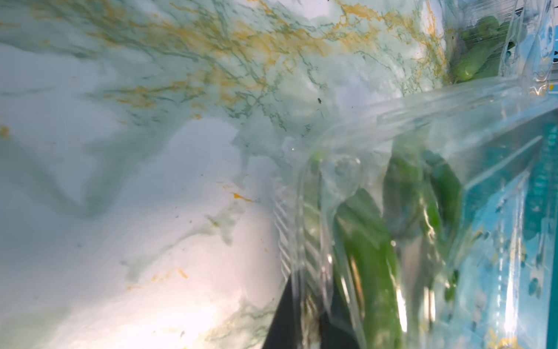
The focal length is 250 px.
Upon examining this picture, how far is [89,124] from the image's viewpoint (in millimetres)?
96

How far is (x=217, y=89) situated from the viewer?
11.8 cm

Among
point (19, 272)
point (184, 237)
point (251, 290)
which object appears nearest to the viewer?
point (19, 272)

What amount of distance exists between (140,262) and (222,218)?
1.42 inches

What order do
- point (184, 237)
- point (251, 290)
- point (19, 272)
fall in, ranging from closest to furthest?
1. point (19, 272)
2. point (184, 237)
3. point (251, 290)

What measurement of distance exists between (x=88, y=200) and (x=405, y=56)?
0.769ft

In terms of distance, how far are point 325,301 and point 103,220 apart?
0.09 m

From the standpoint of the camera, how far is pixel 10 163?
0.289 feet

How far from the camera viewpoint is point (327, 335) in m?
0.07

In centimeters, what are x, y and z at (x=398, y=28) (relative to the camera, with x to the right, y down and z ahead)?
(10.2, -11.6, 19.1)

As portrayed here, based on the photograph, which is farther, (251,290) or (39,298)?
(251,290)

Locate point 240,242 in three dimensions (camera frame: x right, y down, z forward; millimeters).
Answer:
(-19, 33, 139)

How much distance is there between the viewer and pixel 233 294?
0.14m

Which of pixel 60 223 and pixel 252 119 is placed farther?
pixel 252 119

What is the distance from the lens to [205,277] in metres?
0.13

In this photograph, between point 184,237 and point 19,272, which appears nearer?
point 19,272

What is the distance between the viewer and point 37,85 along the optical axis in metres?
0.09

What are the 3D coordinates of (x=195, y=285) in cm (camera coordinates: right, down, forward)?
(-3.8, 4.8, 12.9)

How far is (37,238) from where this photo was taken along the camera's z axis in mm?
96

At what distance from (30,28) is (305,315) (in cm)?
12.0

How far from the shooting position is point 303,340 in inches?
2.91

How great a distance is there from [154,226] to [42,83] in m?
0.06

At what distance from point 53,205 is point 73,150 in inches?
0.73
